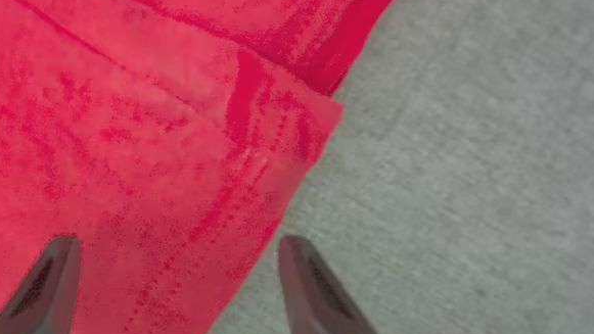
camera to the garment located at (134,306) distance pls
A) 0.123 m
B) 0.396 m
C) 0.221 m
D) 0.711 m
A) 0.123 m
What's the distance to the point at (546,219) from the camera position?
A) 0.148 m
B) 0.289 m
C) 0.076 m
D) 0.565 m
A) 0.148 m
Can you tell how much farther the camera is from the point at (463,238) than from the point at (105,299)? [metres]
0.022 m
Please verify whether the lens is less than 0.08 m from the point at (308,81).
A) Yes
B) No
B) No
